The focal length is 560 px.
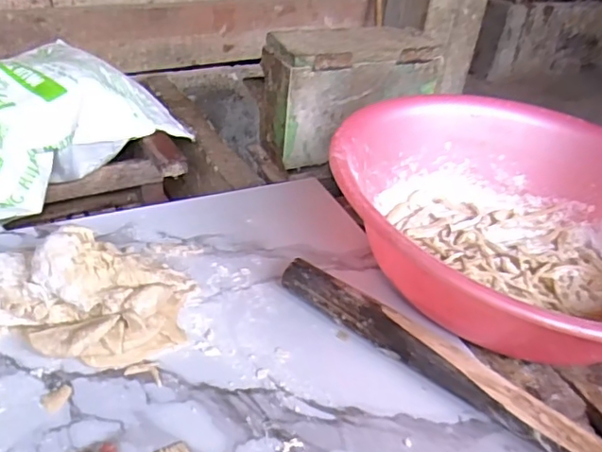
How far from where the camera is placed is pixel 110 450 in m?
0.407

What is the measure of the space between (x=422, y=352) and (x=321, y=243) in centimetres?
20.0

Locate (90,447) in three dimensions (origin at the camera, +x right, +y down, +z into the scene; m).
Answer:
(-0.157, 0.165, 0.418)

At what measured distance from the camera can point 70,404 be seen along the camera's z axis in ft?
1.465

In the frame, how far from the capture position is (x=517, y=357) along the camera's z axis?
1.752 ft

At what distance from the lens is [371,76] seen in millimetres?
1102

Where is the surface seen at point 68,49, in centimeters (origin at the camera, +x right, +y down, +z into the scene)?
(-51.4, -39.0, 123.8)

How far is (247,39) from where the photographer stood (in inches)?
72.23

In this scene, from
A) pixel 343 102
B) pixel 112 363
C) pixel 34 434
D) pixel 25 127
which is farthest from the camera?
pixel 343 102

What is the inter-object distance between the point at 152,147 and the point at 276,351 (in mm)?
686

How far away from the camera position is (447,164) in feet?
2.458

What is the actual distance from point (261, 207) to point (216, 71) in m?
1.177

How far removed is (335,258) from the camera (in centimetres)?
62.6

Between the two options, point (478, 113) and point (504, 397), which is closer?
point (504, 397)

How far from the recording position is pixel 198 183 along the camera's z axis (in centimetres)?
133.7

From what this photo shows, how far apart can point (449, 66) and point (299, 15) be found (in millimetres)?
578

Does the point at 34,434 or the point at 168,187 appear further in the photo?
the point at 168,187

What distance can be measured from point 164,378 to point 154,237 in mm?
204

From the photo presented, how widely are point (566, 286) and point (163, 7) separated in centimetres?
144.3

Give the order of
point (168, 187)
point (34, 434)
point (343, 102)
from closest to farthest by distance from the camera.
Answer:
point (34, 434) → point (343, 102) → point (168, 187)

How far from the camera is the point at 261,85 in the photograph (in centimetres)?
118.4

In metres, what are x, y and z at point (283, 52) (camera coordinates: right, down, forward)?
(-0.033, -0.318, 1.030)
